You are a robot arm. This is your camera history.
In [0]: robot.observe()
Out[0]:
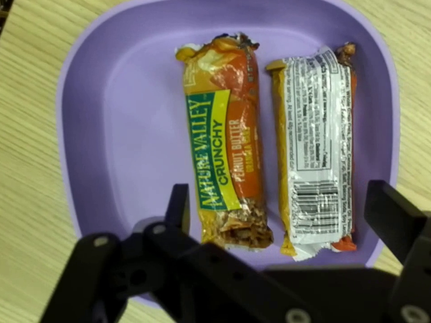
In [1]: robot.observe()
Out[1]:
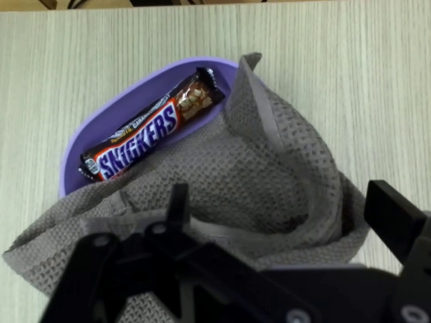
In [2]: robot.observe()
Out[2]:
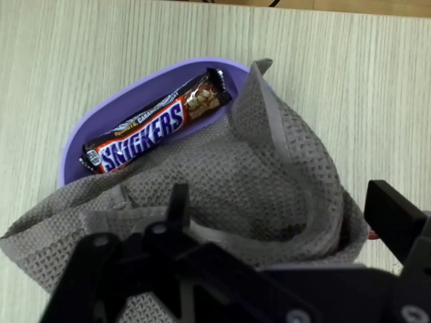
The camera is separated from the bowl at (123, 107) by 263 mm.
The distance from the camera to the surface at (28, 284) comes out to 280 mm.
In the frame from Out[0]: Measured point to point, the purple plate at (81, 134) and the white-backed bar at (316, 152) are 136 mm apart.
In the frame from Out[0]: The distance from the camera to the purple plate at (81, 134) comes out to 195 mm.
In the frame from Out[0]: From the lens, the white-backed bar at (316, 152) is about 174 mm away.
